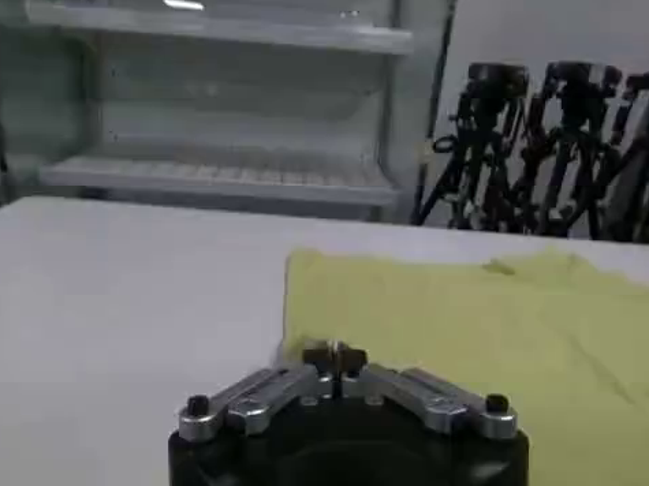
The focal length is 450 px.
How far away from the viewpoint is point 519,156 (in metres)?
1.375

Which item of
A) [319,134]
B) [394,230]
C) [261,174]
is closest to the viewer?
[394,230]

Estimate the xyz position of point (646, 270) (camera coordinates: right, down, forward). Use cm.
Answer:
(47.0, 4.1, 67.4)

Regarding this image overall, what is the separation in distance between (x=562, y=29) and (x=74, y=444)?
6.177ft

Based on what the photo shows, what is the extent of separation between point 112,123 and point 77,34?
0.259 metres

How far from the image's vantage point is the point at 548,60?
1.649m

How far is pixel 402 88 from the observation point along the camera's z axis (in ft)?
3.931

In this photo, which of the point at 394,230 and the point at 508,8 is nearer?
the point at 394,230

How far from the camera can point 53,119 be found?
1.157m

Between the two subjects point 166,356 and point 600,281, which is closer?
point 166,356

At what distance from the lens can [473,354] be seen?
16.62 inches

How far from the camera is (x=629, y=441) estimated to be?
0.337 m

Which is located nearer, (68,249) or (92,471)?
(92,471)

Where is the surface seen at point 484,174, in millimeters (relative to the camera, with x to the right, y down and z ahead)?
(434, -188, 1250)

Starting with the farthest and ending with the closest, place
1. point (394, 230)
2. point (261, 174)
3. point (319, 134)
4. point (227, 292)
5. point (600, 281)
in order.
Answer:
1. point (319, 134)
2. point (261, 174)
3. point (394, 230)
4. point (600, 281)
5. point (227, 292)

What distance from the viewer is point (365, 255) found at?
610 millimetres

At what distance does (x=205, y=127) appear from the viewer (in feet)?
4.622

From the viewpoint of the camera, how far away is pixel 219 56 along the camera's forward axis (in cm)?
133.8

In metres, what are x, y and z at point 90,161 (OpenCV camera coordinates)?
(-0.628, -0.218, 1.181)

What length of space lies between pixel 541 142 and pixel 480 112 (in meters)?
0.187

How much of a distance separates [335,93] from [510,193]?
60.5cm

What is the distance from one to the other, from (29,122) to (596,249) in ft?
3.997

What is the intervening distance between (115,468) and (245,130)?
1.264 m
